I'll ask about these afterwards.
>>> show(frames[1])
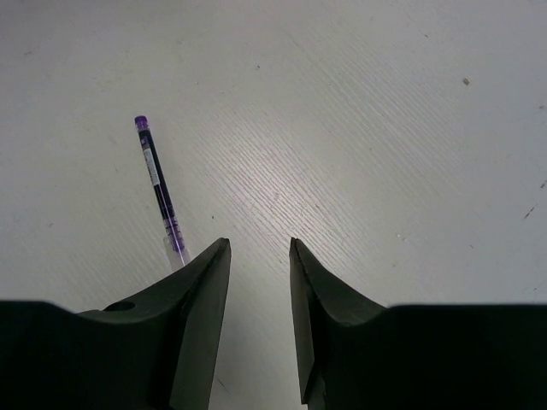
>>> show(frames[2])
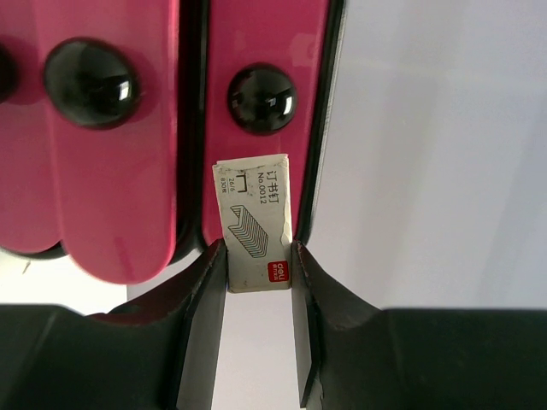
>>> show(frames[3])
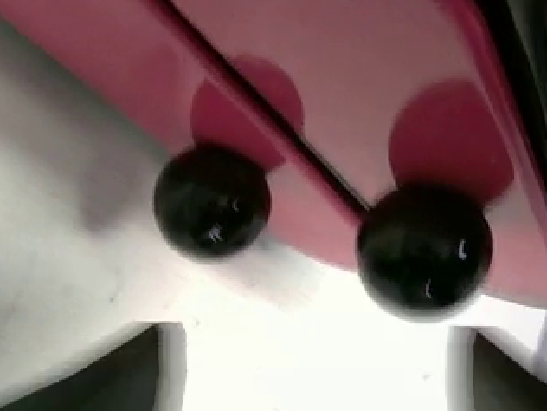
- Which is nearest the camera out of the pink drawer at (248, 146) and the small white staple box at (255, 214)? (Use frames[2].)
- The small white staple box, I think.
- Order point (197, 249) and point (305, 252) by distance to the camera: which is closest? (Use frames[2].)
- Going with point (305, 252).
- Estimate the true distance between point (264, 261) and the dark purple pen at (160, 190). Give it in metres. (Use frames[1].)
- It's about 0.097 m.
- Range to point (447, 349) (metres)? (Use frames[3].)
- Roughly 0.494 m.
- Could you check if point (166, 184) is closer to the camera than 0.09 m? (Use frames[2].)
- no
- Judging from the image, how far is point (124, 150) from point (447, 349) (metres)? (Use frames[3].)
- About 0.361 m.
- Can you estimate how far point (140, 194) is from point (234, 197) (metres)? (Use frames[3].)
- I'd say 0.049 m.
